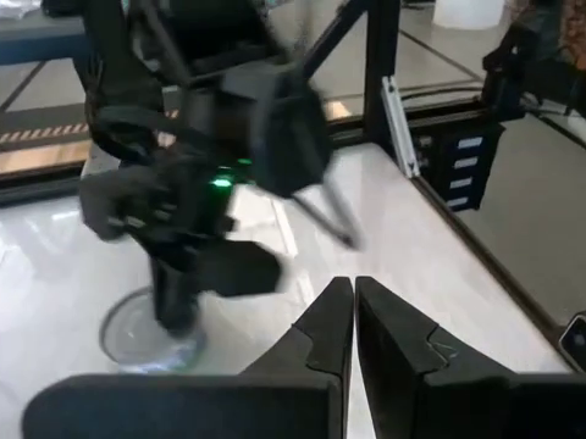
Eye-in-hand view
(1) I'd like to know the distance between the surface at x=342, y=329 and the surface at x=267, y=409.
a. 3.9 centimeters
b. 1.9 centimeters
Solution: a.
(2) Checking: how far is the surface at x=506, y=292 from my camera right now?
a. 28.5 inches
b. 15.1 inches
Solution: b.
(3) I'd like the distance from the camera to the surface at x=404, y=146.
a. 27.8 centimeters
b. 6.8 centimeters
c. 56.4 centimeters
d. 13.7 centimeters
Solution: c.
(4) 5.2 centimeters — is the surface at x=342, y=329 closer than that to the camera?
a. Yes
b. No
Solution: b.
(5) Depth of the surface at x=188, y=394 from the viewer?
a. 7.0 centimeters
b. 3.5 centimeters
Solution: b.
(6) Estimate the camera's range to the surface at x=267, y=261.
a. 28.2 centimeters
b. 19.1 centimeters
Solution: a.
